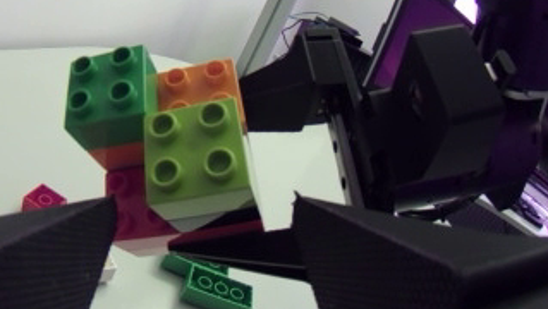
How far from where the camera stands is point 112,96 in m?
0.120

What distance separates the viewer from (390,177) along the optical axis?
0.540ft

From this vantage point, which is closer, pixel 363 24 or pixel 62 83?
pixel 62 83

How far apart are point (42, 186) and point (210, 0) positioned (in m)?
0.890

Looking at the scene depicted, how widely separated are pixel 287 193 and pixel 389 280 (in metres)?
0.539

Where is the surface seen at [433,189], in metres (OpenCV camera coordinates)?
(0.076, 0.018, 0.173)

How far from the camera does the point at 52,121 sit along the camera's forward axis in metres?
0.454

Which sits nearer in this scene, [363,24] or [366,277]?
[366,277]

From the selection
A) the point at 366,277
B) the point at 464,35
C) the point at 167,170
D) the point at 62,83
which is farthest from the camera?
the point at 62,83

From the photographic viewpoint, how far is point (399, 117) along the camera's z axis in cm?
16.7

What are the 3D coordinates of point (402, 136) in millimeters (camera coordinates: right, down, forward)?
(57, -7, 164)

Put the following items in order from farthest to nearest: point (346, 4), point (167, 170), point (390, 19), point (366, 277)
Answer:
1. point (346, 4)
2. point (390, 19)
3. point (167, 170)
4. point (366, 277)

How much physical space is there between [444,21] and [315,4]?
962 millimetres

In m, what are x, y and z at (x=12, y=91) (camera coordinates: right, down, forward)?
(-0.365, -0.081, 0.455)

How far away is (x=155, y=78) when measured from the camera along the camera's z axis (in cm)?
14.0

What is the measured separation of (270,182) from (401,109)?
45.7 centimetres

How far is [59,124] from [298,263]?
1.410 feet

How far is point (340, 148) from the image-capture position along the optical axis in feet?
0.639

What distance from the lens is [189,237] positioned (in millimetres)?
154

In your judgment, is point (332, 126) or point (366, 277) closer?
point (366, 277)

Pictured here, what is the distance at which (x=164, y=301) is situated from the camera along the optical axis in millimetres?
323

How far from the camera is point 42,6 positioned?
580mm

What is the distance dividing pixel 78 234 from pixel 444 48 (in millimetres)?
135
